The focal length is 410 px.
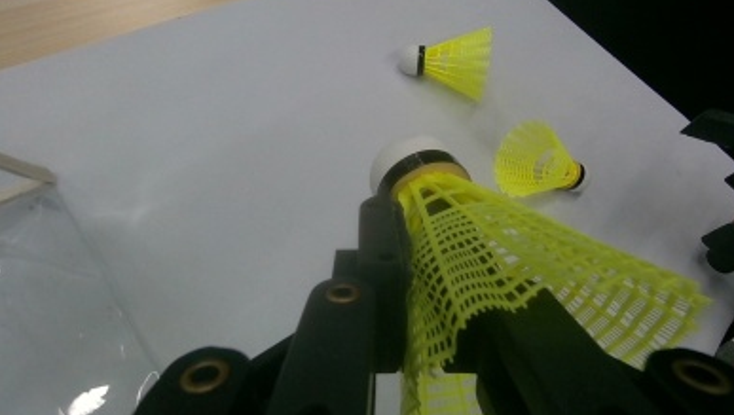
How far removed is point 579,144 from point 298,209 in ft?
0.935

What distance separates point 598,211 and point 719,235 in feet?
0.387

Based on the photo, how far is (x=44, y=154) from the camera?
27.8 cm

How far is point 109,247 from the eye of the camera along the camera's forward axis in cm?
26.2

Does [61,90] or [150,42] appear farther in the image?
[150,42]

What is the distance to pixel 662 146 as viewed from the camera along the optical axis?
429 millimetres

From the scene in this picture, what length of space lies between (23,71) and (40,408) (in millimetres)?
236

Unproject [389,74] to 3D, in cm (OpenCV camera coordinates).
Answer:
(2.1, -12.5, 38.5)

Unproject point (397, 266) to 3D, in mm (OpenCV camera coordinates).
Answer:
(6, 11, 81)

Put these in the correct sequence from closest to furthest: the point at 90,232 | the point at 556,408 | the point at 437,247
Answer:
1. the point at 556,408
2. the point at 437,247
3. the point at 90,232

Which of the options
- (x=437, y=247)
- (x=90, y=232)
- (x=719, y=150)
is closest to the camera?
(x=437, y=247)

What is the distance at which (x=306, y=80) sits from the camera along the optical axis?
35.9cm

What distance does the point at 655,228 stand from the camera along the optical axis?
14.84 inches

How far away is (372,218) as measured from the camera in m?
0.096

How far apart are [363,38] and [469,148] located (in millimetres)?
150

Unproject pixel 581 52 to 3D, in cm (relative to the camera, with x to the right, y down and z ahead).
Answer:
(24.8, -18.0, 47.1)

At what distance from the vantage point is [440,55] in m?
0.367

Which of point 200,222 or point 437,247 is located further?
point 200,222

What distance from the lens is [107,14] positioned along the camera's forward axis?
365mm

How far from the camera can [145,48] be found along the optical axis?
0.333 metres

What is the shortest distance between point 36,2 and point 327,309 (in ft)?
1.446

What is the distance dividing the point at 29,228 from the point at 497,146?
358 millimetres
